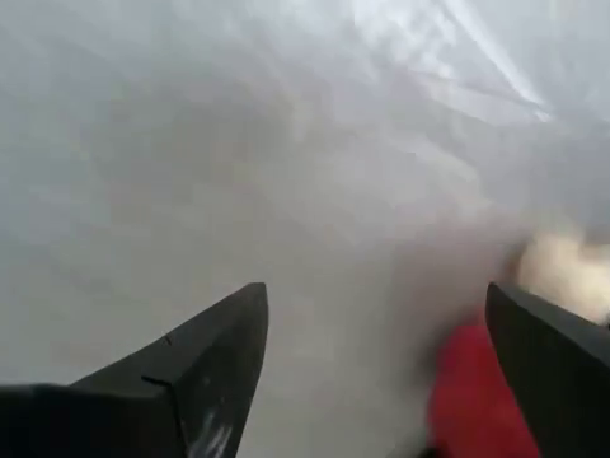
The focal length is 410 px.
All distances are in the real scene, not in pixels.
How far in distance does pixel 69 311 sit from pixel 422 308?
16.1cm

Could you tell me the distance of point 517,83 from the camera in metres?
0.16

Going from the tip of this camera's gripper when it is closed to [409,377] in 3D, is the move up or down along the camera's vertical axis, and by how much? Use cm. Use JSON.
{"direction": "down", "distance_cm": 6.5}

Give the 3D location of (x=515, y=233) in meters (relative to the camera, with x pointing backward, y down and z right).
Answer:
(-0.190, 0.002, 0.102)

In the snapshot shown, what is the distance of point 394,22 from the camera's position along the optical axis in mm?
141

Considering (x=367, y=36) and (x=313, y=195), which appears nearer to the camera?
(x=367, y=36)

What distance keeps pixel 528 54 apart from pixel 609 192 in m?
0.09

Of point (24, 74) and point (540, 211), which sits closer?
point (24, 74)

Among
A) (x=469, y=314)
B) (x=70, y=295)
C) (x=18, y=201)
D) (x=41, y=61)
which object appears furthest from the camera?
(x=469, y=314)

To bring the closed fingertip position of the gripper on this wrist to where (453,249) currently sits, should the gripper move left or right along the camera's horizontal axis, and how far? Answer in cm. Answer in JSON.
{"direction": "right", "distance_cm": 5.1}

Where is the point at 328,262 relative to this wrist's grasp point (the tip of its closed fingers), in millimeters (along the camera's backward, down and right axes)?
(-77, -3, -9)

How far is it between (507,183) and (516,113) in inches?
1.23

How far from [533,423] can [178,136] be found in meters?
0.14

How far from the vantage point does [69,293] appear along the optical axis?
17.7 cm

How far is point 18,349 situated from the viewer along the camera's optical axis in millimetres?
187

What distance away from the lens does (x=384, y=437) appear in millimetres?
250

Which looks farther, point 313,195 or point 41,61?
point 313,195

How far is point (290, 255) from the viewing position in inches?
7.12

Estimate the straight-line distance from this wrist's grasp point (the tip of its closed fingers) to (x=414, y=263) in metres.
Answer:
0.09

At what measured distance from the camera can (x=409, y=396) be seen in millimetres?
235

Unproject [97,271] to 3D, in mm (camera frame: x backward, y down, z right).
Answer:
(-173, 17, -84)

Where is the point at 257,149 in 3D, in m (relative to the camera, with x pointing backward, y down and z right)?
(-0.157, -0.030, -0.018)

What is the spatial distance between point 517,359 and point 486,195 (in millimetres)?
108

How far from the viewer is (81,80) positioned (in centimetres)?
14.0

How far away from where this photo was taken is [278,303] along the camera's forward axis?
0.19 m

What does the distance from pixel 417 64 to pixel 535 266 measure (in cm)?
11.4

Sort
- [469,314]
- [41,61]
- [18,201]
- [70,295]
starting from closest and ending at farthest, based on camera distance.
[41,61]
[18,201]
[70,295]
[469,314]
